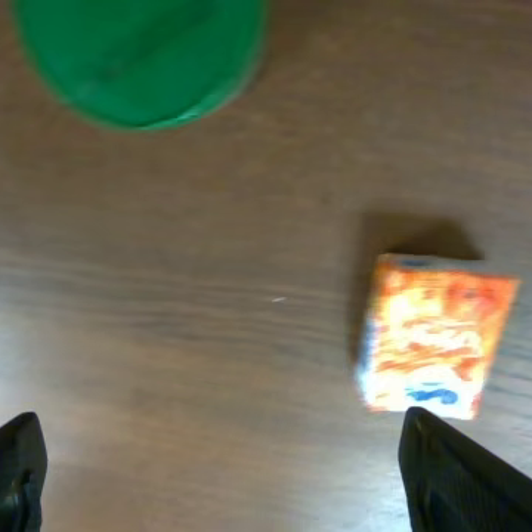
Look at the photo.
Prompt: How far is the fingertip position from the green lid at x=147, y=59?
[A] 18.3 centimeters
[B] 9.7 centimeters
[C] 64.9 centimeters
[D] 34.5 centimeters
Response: [B] 9.7 centimeters

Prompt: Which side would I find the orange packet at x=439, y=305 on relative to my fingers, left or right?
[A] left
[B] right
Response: [B] right

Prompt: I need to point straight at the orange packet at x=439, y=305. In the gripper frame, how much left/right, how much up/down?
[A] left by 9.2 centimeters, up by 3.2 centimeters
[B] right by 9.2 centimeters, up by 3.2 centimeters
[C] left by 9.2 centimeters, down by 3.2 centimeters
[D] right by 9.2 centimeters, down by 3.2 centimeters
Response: [D] right by 9.2 centimeters, down by 3.2 centimeters

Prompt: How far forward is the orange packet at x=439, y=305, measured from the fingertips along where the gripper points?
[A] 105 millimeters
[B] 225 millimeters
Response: [A] 105 millimeters

